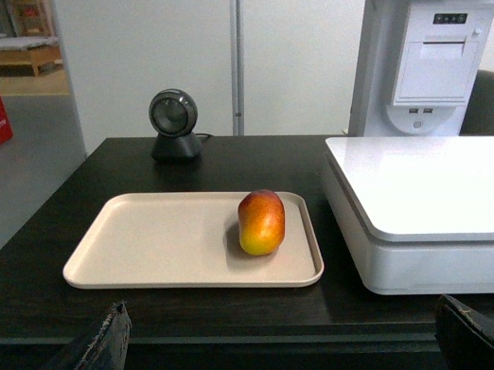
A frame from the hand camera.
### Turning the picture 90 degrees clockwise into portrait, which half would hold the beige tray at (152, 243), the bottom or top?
Top

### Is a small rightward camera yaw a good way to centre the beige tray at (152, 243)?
No

